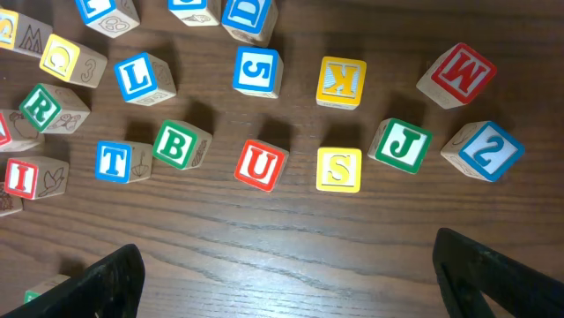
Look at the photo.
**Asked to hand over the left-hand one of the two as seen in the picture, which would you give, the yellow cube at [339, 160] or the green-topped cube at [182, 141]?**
The green-topped cube.

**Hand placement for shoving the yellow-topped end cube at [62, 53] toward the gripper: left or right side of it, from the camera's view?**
Left.

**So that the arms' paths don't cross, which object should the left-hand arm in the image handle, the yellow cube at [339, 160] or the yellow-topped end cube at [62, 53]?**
The yellow-topped end cube.

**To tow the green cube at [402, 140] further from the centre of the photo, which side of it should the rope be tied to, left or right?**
Right.

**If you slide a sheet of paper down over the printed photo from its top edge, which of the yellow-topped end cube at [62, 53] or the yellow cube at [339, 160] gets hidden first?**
The yellow-topped end cube.

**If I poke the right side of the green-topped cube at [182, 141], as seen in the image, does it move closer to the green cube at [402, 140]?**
No.

